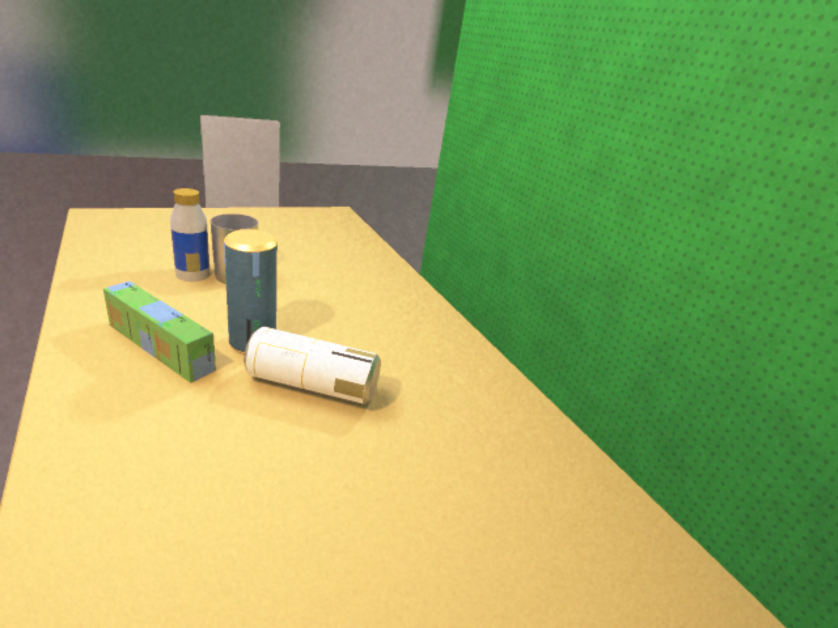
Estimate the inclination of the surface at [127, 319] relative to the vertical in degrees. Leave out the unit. 0
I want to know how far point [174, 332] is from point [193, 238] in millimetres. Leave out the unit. 211
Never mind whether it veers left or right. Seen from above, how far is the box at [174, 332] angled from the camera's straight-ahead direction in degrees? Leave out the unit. 61
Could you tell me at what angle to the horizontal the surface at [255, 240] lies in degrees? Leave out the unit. 1
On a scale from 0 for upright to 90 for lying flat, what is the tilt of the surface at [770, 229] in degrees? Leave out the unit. 0
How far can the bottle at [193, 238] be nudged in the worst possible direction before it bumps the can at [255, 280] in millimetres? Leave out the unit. 149
